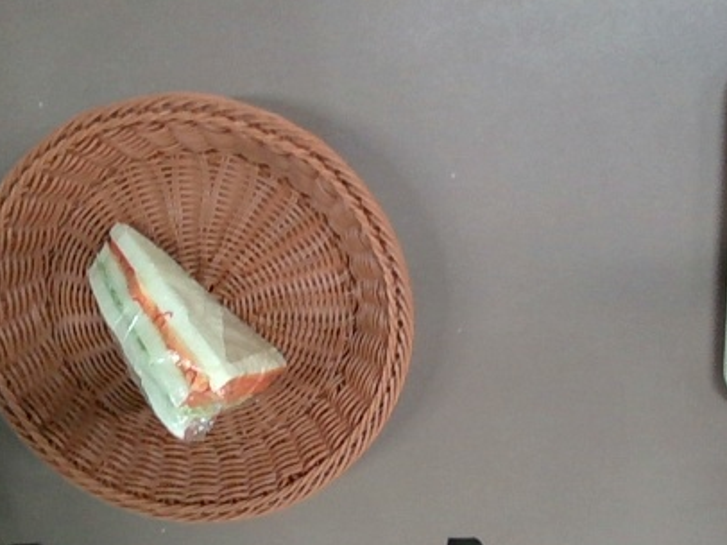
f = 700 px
**Question:** Tell me how wide the basket is. Measure in mm. Return JSON.
**Answer:** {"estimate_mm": 290}

**Question:** From where this photo was taken, how far away is the basket? Measure in mm. Return JSON.
**Answer:** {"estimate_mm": 485}

